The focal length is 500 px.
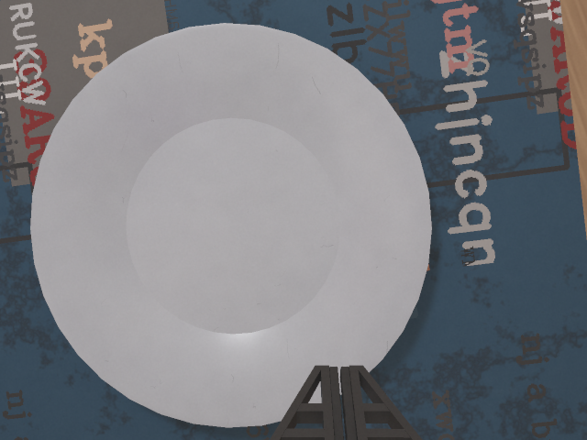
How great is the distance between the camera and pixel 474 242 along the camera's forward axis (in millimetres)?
237

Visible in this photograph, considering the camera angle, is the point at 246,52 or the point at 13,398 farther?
the point at 13,398

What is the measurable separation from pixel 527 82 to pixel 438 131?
46mm

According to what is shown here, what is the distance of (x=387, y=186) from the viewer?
0.225 meters

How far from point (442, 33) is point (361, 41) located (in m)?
0.038

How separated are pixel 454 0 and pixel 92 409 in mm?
266

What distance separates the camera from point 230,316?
24.1 centimetres

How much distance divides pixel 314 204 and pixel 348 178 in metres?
0.020

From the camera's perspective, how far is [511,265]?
23.6 centimetres

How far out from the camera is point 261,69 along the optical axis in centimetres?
22.7

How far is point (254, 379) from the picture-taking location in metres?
0.233

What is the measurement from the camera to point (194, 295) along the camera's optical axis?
24.2 centimetres

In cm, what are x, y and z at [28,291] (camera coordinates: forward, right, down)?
(25.1, -13.3, 3.6)

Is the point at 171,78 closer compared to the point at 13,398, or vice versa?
the point at 171,78

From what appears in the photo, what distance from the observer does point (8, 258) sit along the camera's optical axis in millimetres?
251

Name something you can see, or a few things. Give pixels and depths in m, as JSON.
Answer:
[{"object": "plate", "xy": [229, 222], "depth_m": 0.239}]

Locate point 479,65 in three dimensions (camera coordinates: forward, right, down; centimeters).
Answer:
(23.3, 8.7, -7.2)

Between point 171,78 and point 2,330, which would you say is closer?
point 171,78
